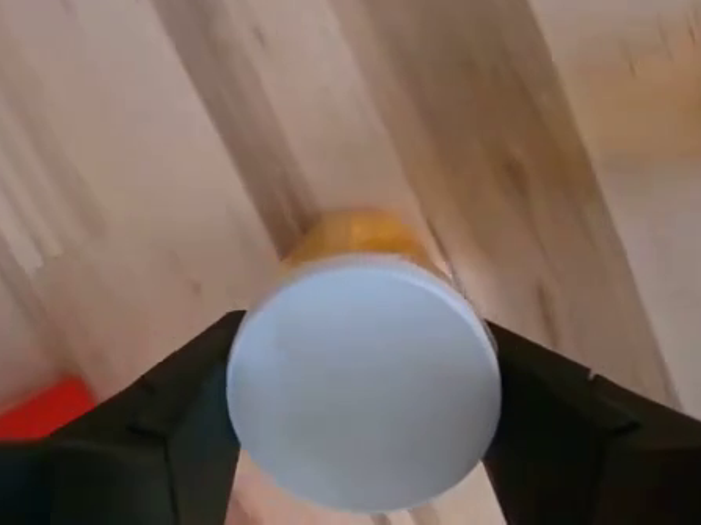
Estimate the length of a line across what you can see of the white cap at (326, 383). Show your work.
True size ≈ 4.3 cm
Endpoints: (228, 383), (499, 383)
Size in the image = 499 - 228 = 271 px
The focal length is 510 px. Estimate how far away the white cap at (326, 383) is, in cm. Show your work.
Depth = focal length × true size / size in the image = 510 × 4.3 / 271 = 8.1 cm
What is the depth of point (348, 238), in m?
0.135
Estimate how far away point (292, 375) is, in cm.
7.9
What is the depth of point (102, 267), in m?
0.168
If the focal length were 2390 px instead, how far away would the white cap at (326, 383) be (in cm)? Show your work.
Depth = focal length × true size / size in the image = 2390 × 4.3 / 271 = 37.9 cm
